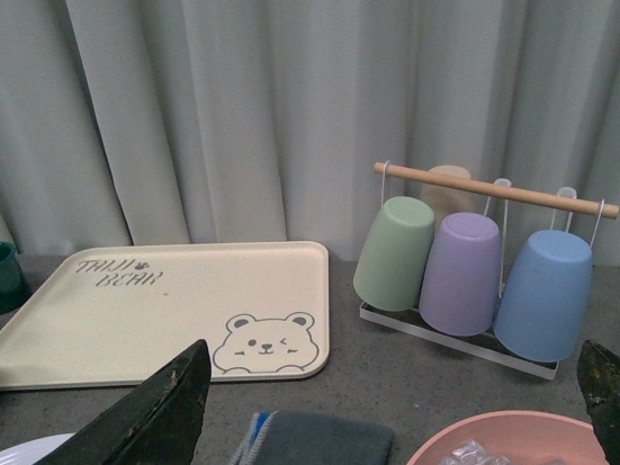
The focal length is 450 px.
1. how far ahead along the gripper direction is the cup rack at pixel (463, 343)
Answer in a sentence.
The gripper's remaining advance to be level with the cup rack at pixel (463, 343) is 29.7 cm.
2. Along the gripper's pointing direction, how far is the fingertip plane from the pink dish at pixel (434, 457)? Answer in a sentence.
In the gripper's forward direction, the gap from the tips to the pink dish at pixel (434, 457) measures 11.0 cm.
3. The cup rack at pixel (463, 343) left of the gripper?
No.
4. Which vertical way does the arm shift, in its camera's picture, to aim straight at the pink dish at pixel (434, 457)? Answer in a sentence.
To point right at the pink dish at pixel (434, 457), the image-frame shift for the gripper is down.
